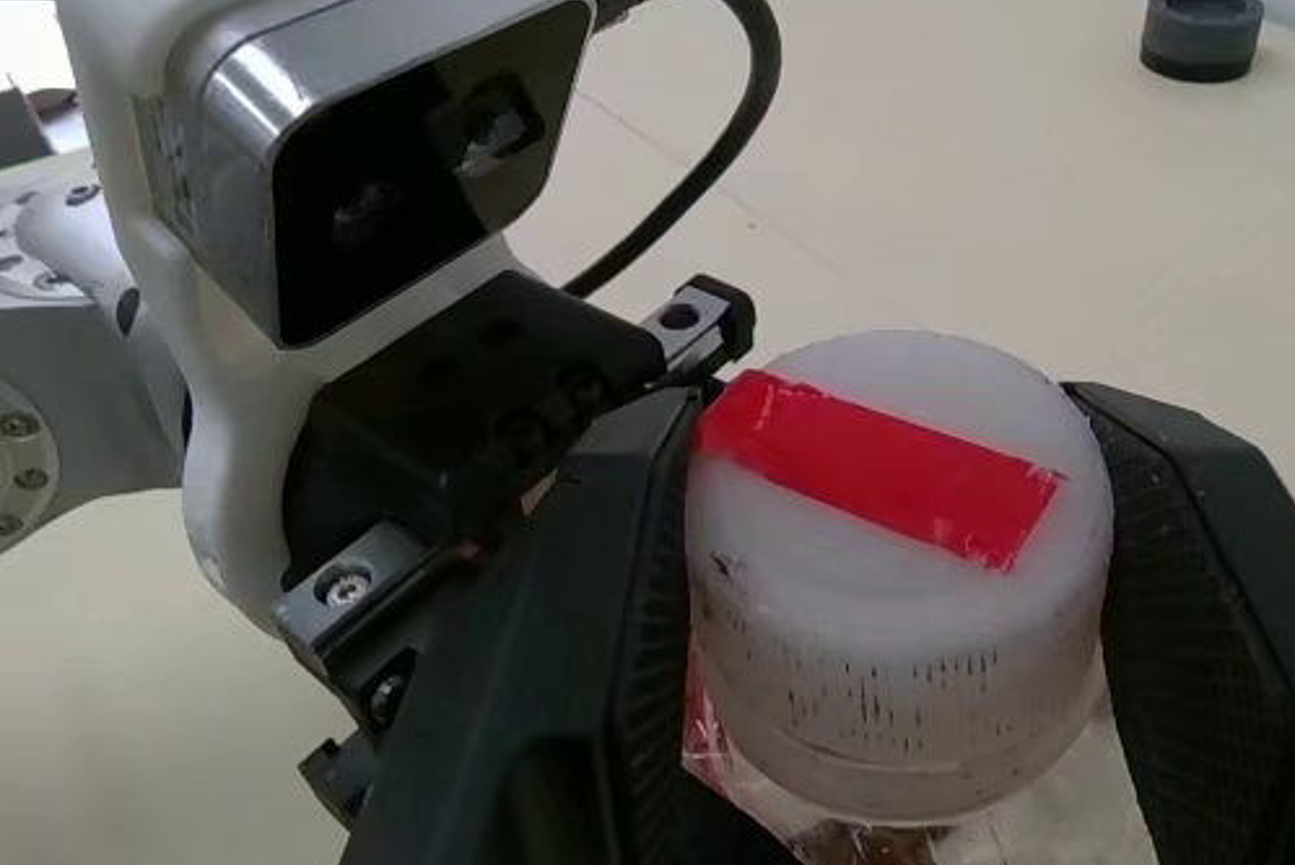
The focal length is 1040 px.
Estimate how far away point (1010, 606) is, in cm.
7.8
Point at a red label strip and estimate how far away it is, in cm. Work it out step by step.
Location: (948, 492)
Edges: (711, 407), (1033, 524)
Apparent size = √((1033 − 711)² + (524 − 407)²) = 343 px
Physical size ≈ 3.0 cm
Depth = focal length × physical size ÷ apparent size = 1040 × 3.0 ÷ 343 = 9.1 cm
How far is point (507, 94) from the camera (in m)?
0.115
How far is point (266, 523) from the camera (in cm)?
14.9
